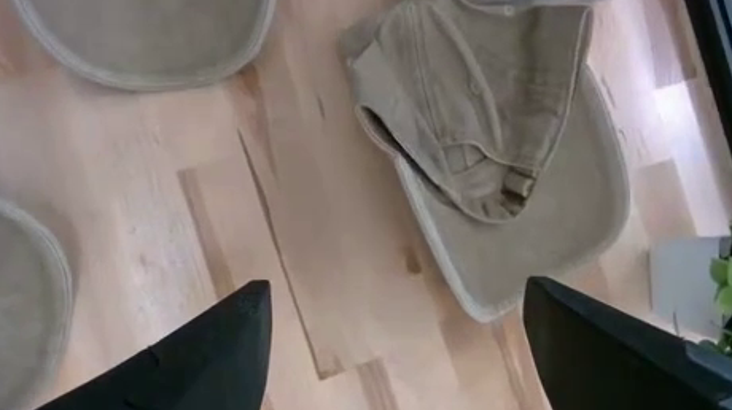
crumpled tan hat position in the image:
(492,142)
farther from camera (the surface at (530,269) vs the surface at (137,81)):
The surface at (530,269)
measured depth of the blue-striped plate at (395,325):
No blue-striped plate visible
